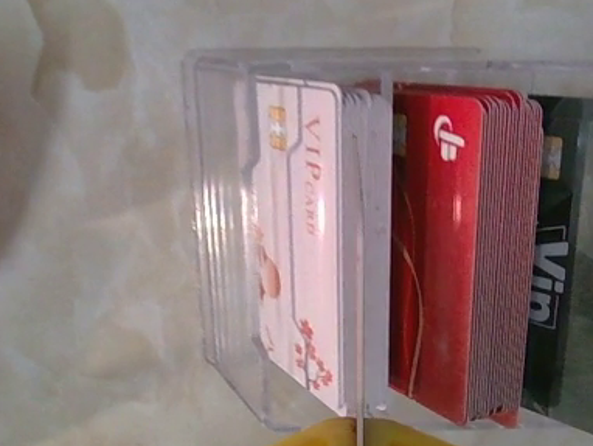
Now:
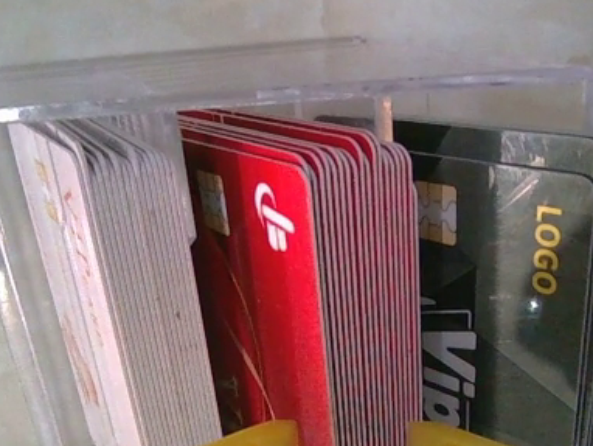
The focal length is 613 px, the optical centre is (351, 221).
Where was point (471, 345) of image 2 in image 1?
[563, 252]
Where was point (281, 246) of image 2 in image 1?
[451, 157]
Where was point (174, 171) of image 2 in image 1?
[389, 107]
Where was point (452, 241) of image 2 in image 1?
[556, 176]
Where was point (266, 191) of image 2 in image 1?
[445, 121]
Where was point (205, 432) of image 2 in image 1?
[379, 298]
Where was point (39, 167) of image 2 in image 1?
[276, 110]
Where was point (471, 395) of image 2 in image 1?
[560, 291]
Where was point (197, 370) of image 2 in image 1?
[382, 250]
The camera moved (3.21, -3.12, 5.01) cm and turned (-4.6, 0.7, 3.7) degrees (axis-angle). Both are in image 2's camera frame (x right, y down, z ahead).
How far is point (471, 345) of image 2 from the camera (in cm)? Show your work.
Same point in image 1: (563, 252)
Lens distortion: small
Without the rotation = (563, 252) rotated by (4.6, -0.7, -3.7) degrees = (555, 189)
Disparity in y = 189 - 345 = -156 px
Pixels from centre = 189 - 221 = -32 px
Depth = (focal length * move down - pixels from centre * move ahead) / disparity = (613 * (-3.12) - (-32) * 5.01) / (-156) = (-1912.56 - (-160.32)) / (-156) = -1752.24 / (-156) = 11.2 cm
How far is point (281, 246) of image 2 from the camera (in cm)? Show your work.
Same point in image 1: (451, 157)
Lens distortion: small
Without the rotation = (451, 157) rotated by (4.6, -0.7, -3.7) degrees = (439, 101)
Disparity in x = 439 - 281 = 158 px
Pixels from centre = 439 - 351 = 88 px
Depth = (focal length * move right - pixels from centre * move ahead) / disparity = (613 * 3.21 - 88 * 5.01) / 158 = (1967.73 - 440.88) / 158 = 1526.85 / 158 = 9.7 cm
